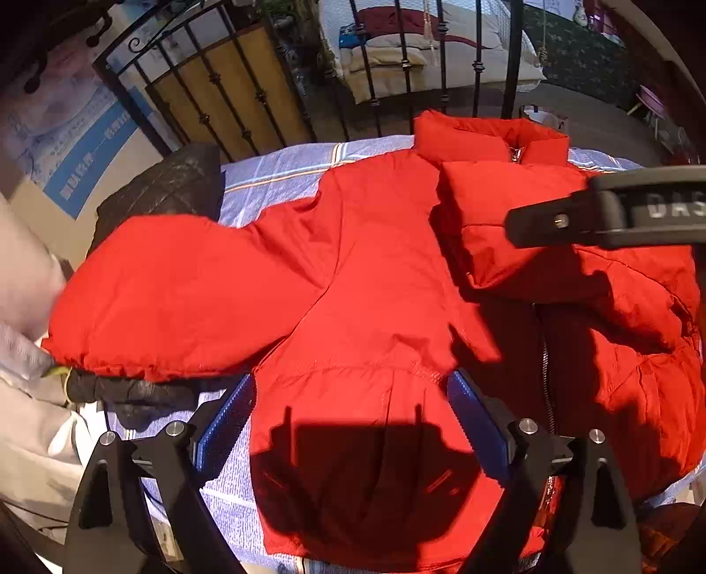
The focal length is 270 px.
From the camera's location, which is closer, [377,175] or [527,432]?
[527,432]

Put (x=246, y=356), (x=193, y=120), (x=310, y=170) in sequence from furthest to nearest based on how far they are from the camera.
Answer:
(x=193, y=120) > (x=310, y=170) > (x=246, y=356)

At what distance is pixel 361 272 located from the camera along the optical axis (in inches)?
9.90

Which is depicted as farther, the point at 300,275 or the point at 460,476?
the point at 300,275

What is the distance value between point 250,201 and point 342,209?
0.792ft

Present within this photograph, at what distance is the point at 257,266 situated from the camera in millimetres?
251

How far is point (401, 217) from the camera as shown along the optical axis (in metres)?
0.281

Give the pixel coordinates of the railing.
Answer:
(373,102)

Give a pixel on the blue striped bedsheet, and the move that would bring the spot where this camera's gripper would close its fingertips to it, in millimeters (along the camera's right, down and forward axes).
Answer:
(283, 172), offset (-128, -263, 323)

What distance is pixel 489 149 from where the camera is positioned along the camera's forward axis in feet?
0.931

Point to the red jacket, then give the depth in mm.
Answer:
(353, 274), 251 mm

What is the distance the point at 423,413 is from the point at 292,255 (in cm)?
19.0

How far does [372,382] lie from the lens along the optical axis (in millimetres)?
200

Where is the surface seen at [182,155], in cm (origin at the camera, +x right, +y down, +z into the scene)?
(-31.4, -26.1, 37.8)

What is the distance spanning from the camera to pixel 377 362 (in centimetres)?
20.8

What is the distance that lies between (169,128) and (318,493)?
114.1cm

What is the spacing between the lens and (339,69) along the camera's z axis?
91.1 cm

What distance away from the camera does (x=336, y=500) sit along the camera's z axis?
0.535 feet

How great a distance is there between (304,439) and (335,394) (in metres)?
0.044

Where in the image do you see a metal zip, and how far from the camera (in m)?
(545, 367), 0.205 m

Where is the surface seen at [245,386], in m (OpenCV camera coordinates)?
(-0.043, 0.036, 0.100)
